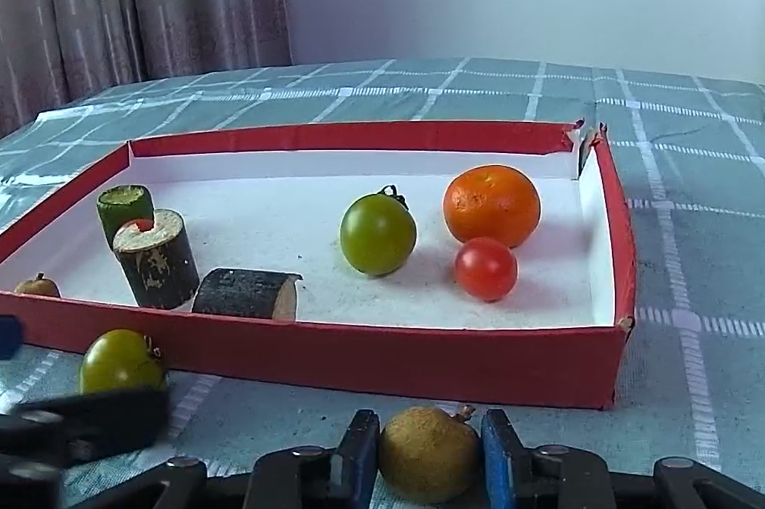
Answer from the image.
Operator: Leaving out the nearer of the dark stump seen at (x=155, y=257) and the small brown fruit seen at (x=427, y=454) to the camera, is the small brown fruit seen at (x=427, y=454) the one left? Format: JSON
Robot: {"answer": "no"}
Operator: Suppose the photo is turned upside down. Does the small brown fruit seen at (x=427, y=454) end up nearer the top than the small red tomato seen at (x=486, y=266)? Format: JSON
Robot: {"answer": "yes"}
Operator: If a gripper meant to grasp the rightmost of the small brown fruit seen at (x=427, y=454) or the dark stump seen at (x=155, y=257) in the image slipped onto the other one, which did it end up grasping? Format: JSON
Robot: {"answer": "the dark stump"}
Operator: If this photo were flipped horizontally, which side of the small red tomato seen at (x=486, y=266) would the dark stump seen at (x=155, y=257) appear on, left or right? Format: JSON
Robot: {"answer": "right"}
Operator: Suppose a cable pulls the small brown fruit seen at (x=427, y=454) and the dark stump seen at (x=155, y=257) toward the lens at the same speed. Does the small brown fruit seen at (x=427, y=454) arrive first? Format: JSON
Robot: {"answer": "yes"}
